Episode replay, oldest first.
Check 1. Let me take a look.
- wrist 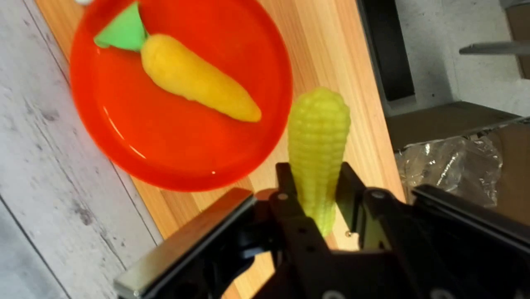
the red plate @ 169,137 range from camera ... 0.281m
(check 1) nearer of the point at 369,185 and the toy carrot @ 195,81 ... The toy carrot @ 195,81
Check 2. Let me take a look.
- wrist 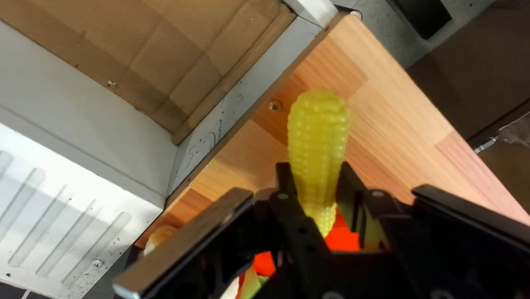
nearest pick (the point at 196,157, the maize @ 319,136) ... The maize @ 319,136
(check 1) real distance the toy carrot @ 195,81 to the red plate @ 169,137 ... 0.069m
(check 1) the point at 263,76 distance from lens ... 0.261m
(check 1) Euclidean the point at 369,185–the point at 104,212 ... 0.242m
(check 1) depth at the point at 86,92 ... 0.260m
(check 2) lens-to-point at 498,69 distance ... 0.549m
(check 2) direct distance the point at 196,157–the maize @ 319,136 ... 0.102m
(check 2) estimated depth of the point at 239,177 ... 0.192m
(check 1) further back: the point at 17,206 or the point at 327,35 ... The point at 327,35
